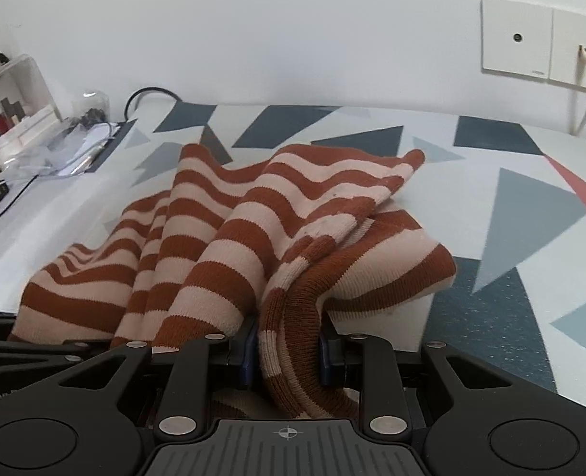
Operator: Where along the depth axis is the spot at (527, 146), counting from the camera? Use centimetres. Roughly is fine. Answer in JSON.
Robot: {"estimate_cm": 33}
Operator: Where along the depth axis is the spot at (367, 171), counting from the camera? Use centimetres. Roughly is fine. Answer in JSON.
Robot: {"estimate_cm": 19}
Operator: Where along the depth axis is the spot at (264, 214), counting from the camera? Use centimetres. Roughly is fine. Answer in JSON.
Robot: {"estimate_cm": 15}
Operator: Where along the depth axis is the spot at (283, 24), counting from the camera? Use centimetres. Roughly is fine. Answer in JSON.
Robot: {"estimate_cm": 42}
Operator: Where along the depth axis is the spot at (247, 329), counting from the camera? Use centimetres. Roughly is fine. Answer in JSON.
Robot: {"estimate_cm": 11}
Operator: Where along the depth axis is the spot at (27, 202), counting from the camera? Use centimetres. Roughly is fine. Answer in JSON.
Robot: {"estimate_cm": 49}
